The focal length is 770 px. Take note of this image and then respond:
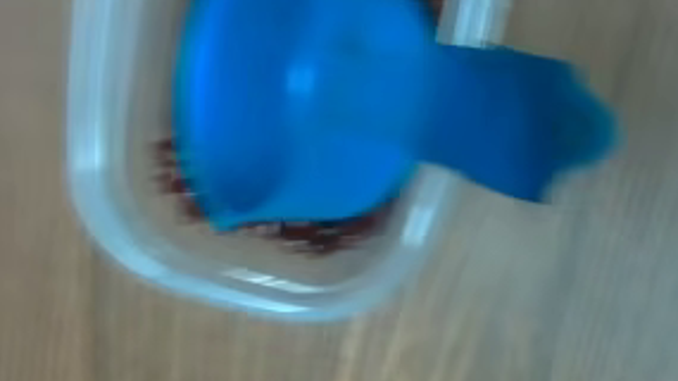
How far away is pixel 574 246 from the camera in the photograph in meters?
0.303

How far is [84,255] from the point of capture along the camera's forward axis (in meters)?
0.341

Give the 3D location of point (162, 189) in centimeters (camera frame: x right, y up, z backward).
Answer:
(-6.1, 0.0, -27.6)

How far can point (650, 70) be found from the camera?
0.287m

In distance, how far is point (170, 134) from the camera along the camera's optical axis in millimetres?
285

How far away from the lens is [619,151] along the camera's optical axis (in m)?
0.293

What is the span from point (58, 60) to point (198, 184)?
107 millimetres

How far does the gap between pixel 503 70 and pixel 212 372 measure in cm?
23.3

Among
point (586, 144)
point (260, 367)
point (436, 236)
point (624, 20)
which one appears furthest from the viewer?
point (260, 367)

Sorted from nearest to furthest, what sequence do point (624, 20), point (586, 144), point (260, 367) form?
point (586, 144) → point (624, 20) → point (260, 367)

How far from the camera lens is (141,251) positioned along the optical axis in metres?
0.255

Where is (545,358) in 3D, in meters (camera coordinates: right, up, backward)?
(0.087, -0.070, -0.313)

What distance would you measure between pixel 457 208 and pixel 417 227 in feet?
0.232

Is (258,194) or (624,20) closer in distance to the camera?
(258,194)

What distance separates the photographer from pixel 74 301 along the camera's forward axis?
13.59 inches

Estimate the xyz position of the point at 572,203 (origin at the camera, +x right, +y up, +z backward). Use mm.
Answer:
(92, -5, -300)

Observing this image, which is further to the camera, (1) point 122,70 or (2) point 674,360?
(2) point 674,360

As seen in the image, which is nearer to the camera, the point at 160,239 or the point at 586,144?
the point at 586,144

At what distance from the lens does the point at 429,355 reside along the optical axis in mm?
321

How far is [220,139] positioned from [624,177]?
0.154 meters

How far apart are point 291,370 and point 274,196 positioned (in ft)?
0.397

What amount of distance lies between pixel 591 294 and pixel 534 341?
31mm

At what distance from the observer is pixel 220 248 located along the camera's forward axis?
0.270 metres
